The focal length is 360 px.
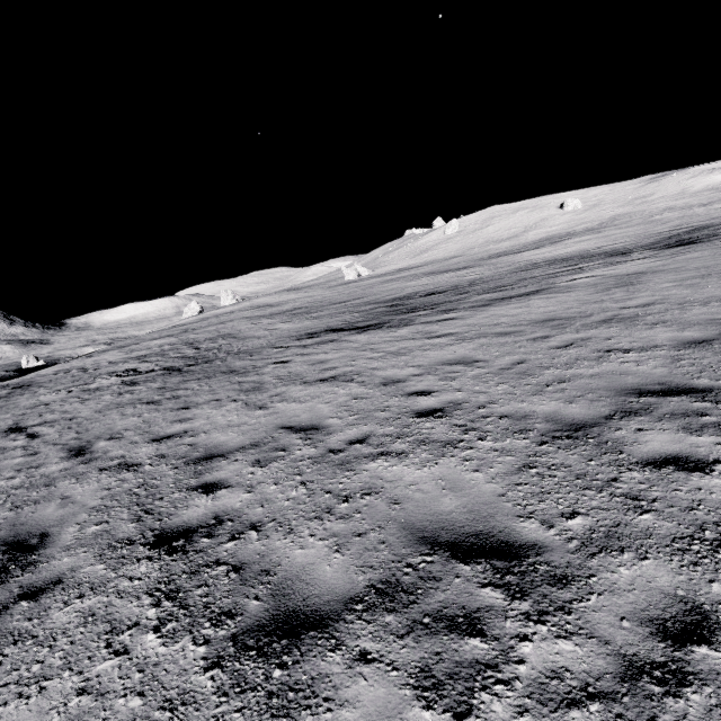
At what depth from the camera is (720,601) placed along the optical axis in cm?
240

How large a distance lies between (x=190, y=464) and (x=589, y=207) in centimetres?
8124

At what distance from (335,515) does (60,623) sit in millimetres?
2722

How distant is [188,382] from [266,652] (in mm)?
11964

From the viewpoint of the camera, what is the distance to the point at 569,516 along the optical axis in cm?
337

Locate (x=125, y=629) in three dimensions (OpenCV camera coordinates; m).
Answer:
(-2.07, 2.36, 3.17)

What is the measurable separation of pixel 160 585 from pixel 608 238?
1764 inches

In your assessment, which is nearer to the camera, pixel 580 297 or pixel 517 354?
pixel 517 354

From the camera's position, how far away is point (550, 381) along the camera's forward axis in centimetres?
644

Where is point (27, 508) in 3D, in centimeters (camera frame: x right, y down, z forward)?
(-540, 240, 585)

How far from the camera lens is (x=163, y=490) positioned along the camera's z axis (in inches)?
217

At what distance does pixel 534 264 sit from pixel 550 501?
30.1 meters

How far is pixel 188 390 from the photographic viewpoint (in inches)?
470

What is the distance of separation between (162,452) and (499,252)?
51.7 metres

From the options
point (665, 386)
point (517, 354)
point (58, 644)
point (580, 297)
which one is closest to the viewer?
point (58, 644)

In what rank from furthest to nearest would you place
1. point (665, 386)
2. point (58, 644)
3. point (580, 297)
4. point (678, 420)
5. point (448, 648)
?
point (580, 297) → point (665, 386) → point (678, 420) → point (58, 644) → point (448, 648)

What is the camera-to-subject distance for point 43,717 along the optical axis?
8.45 ft

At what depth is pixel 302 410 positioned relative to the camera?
7.74 meters

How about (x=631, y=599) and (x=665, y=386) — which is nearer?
(x=631, y=599)

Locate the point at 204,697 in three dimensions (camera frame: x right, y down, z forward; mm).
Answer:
(-1074, 2323, 2482)

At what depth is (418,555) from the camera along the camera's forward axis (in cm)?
330

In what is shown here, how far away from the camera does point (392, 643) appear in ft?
8.47

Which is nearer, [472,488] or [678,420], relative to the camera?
[472,488]
